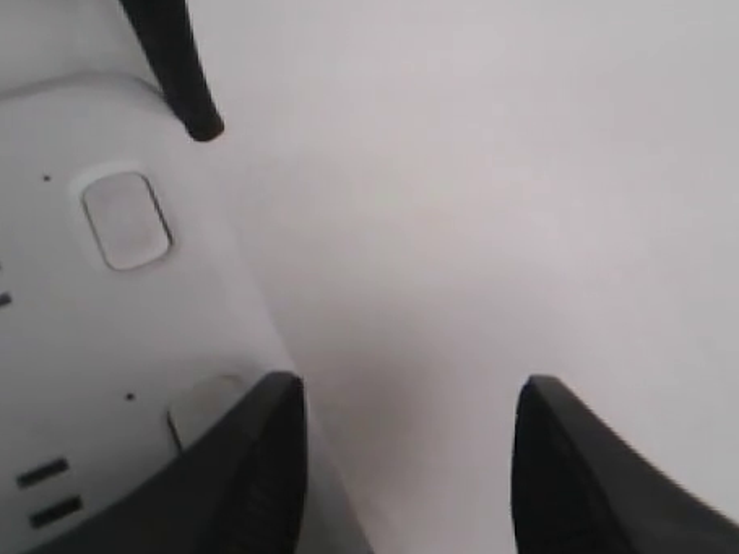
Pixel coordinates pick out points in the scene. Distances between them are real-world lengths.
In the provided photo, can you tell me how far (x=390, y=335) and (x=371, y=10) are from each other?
78mm

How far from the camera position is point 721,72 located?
0.190 metres

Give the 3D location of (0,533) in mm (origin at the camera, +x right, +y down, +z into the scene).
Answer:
(-54, 37, 121)

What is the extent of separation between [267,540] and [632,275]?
108 mm

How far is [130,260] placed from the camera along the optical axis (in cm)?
13.6

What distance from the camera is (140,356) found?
13.1 centimetres

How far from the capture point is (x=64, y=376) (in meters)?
0.129

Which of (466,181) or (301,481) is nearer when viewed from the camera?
(301,481)

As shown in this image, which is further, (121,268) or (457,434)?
(457,434)

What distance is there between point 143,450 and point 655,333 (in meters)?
0.106

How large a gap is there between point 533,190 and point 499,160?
0.034ft

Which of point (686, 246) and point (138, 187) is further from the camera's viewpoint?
point (686, 246)

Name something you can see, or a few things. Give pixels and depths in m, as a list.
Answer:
- switch [203, 408]: 0.129 m

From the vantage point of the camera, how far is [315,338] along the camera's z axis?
0.165 m

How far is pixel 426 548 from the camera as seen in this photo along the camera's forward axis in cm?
15.5

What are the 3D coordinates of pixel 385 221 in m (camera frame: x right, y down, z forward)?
(0.004, -0.012, 0.173)

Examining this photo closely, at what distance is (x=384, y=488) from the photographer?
15.8cm

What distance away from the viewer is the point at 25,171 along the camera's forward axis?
140 mm
